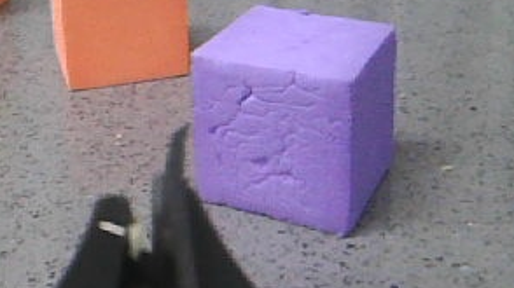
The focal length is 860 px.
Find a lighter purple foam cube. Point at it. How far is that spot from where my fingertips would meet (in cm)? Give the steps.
Where the fingertips would meet: at (154, 259), depth: about 11.7 cm
Lighter purple foam cube: at (291, 86), depth: about 28.8 cm
Ahead = object depth - fingertip depth = 28.8 - 11.7 = 17.1 cm
Right of the fingertips: about 5.0 cm
Down from the fingertips: about -1.1 cm
Distance = sqrt(ahead^2 + right^2 + down^2) = sqrt(17.1^2 + 5.0^2 + (-1.1)^2) = 17.8 cm
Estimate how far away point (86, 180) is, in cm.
34.4
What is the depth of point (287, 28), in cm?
32.3
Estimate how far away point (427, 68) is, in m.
0.427
